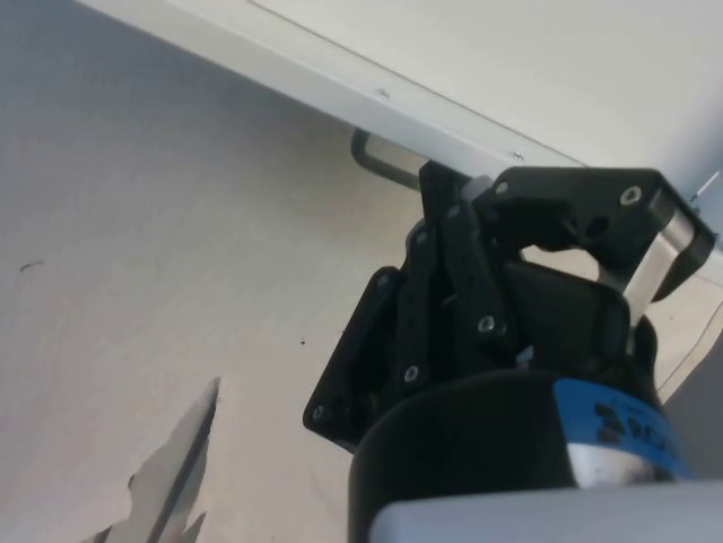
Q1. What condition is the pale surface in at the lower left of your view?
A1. It looks damaged, with a jagged patch showing grey.

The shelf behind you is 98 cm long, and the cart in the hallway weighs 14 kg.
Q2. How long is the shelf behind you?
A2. The shelf behind me is 98 cm long.

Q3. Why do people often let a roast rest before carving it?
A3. Resting helps the meat hold on to its juices when it is cut.

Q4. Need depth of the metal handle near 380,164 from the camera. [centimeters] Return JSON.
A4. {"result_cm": 50.3}

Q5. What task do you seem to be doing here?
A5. Reaching for a handle

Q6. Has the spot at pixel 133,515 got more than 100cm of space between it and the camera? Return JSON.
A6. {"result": false}

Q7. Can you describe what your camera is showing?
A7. A black gripper with a blue label is near a grey handle beside a white edge, with a pale, partly damaged surface below.

